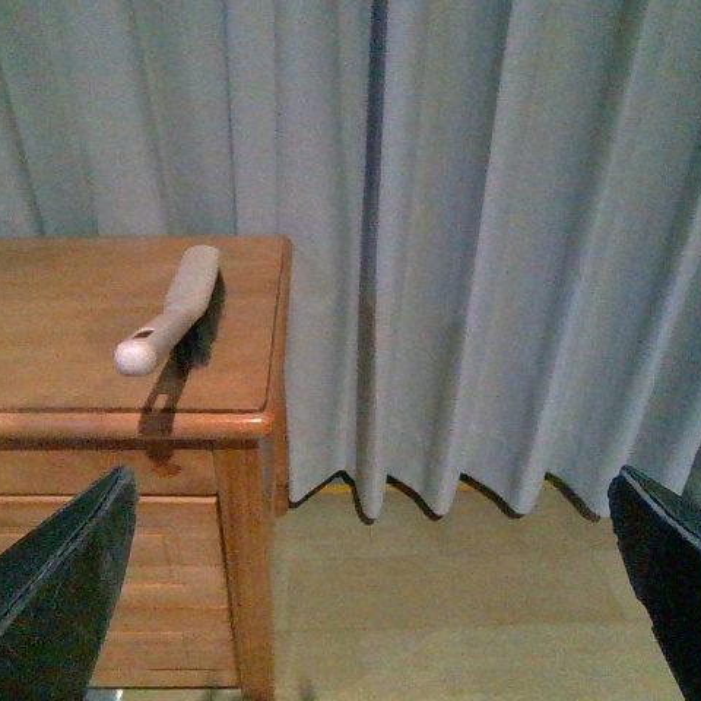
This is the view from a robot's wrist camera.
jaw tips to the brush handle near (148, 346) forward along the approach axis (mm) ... 235
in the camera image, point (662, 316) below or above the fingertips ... above
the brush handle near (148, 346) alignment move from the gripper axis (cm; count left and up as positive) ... +11.4, -10.3
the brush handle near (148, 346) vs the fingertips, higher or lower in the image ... higher
